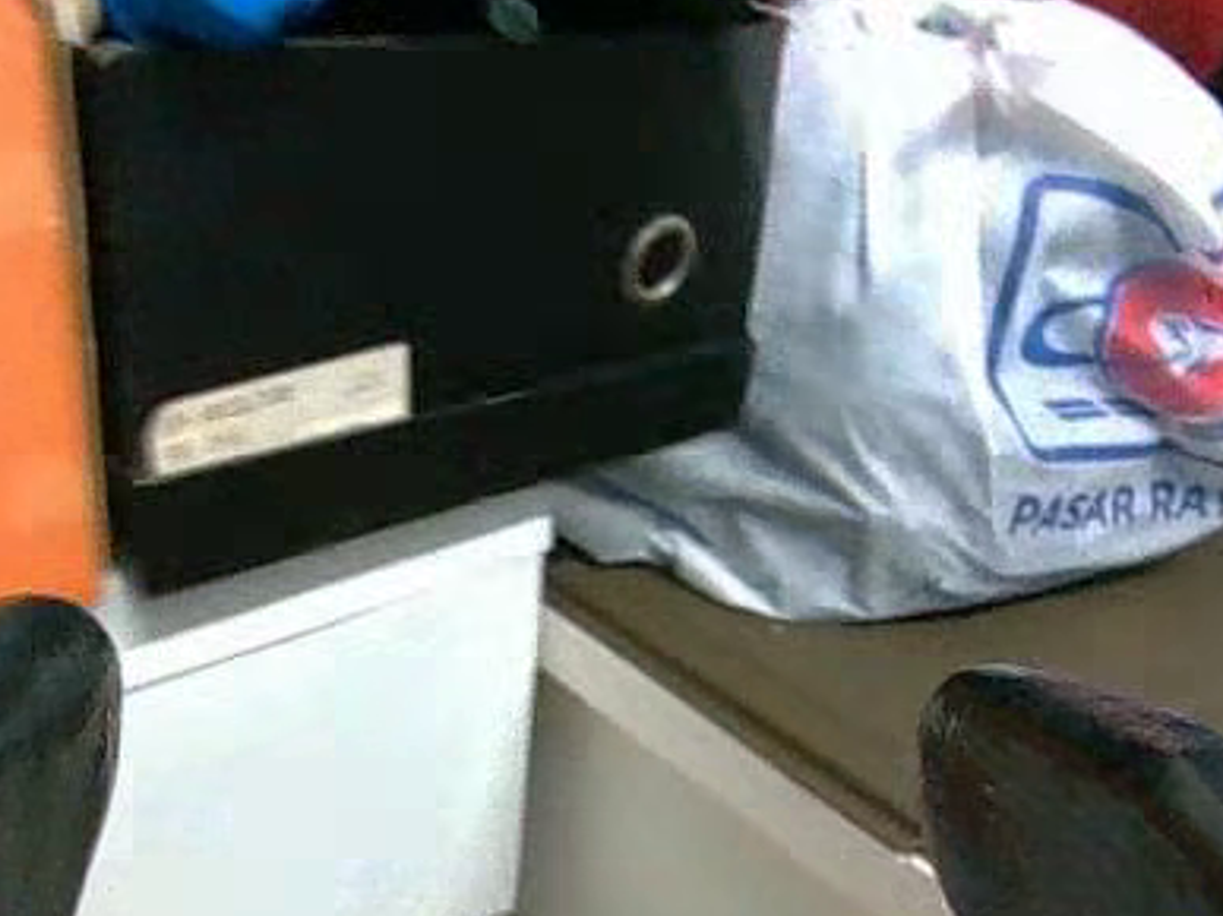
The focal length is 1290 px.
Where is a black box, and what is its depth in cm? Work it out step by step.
Location: (412, 276)
Endpoints: (426, 37), (442, 508)
Size in pixels = √((442 − 426)² + (508 − 37)²) = 471 px
Physical size ≈ 12.2 cm
Distance from the camera = focal length × physical size / size in pixels = 1290 × 12.2 / 471 = 33.4 cm
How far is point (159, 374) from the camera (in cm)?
29.2
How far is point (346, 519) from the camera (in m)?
0.341
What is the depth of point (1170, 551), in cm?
48.5
